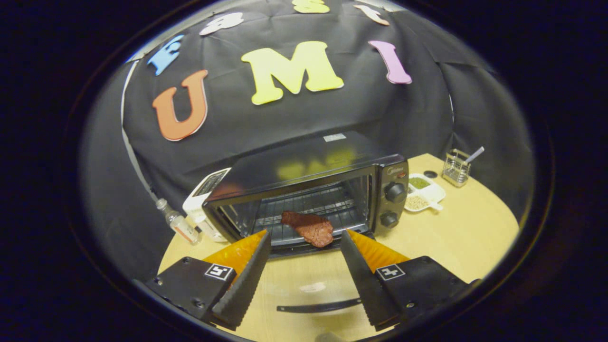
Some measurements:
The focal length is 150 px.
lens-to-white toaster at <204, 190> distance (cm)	31.7
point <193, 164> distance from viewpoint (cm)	49.2
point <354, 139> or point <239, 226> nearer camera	point <239, 226>
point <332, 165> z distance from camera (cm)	22.0
